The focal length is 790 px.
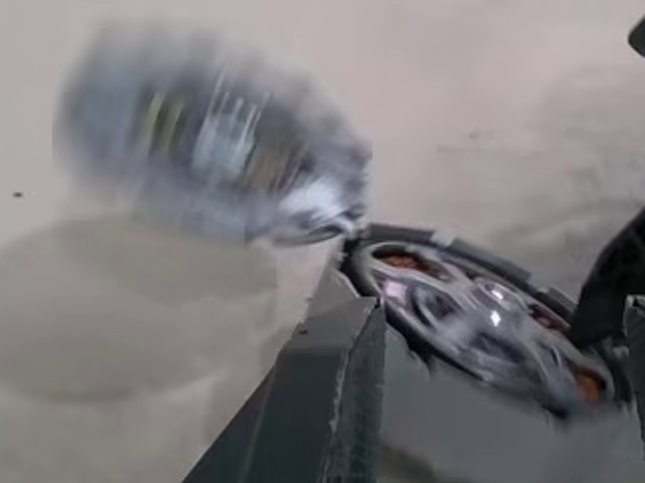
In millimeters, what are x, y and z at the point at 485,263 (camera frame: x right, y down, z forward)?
(49, 7, 233)

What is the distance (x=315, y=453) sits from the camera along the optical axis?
0.069 metres

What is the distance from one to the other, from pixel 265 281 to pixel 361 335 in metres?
0.195

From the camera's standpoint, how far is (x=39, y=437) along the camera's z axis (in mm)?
247

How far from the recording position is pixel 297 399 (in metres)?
0.076

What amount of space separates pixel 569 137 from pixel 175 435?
216 millimetres

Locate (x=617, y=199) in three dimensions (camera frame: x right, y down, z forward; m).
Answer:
(0.122, -0.017, 0.312)

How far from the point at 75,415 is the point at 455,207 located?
0.158m

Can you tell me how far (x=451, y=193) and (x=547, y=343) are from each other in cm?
12.0

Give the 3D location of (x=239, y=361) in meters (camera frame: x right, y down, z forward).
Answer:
(-0.026, 0.039, 0.261)

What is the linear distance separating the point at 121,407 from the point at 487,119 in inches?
8.21

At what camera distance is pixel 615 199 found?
1.024 ft

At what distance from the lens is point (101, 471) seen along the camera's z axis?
0.237 m

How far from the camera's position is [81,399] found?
25.7cm

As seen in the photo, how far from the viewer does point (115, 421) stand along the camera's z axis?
250mm

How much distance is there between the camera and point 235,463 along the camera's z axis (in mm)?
70

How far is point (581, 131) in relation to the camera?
35.1 cm
